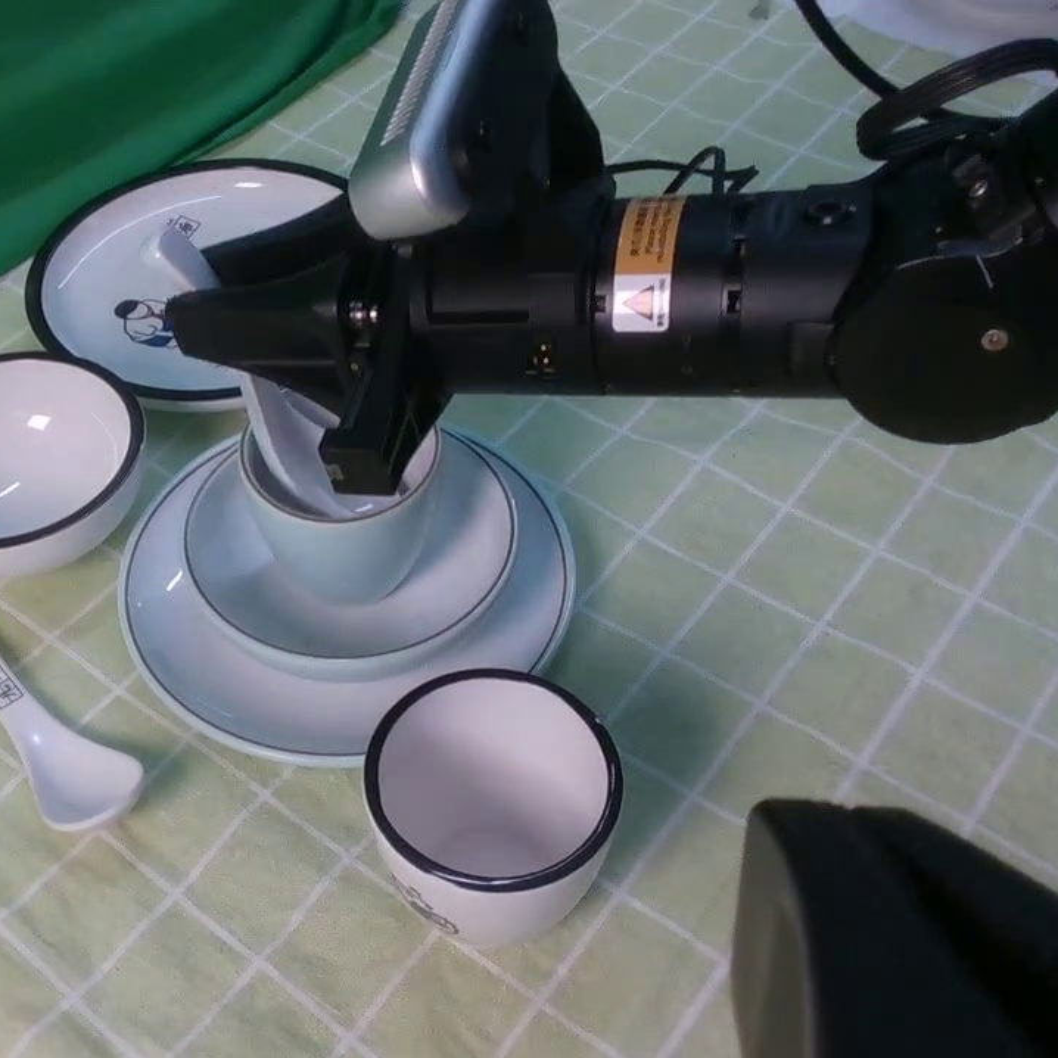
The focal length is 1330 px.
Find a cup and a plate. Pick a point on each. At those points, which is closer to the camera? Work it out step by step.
Cup: at (492, 761), depth ≈ 44.1 cm
Plate: at (99, 292), depth ≈ 67.4 cm
Depths: 44.1 < 67.4
Answer: cup
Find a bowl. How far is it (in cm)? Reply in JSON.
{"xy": [2, 466], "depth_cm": 57.3}
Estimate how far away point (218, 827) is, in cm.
47.9
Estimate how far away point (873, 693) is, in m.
0.500
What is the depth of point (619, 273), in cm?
35.7
